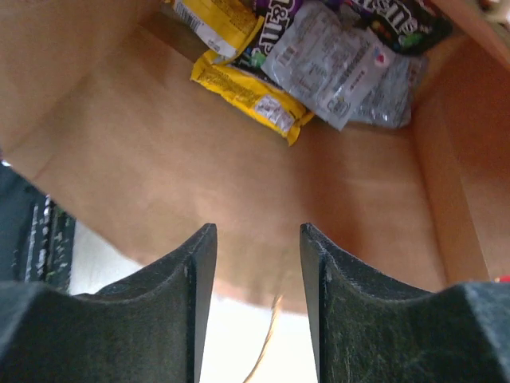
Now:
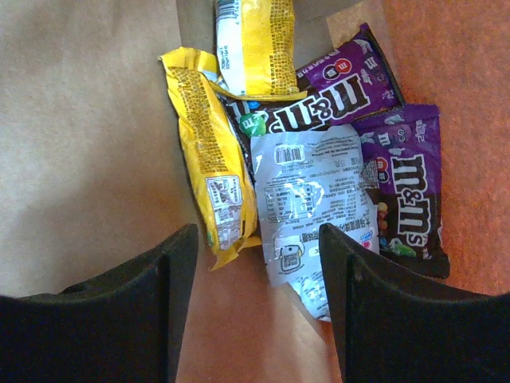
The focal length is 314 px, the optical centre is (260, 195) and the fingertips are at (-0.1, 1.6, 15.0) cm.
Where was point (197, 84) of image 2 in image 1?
[214, 72]
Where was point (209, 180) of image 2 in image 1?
[255, 108]
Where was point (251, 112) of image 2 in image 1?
[250, 55]
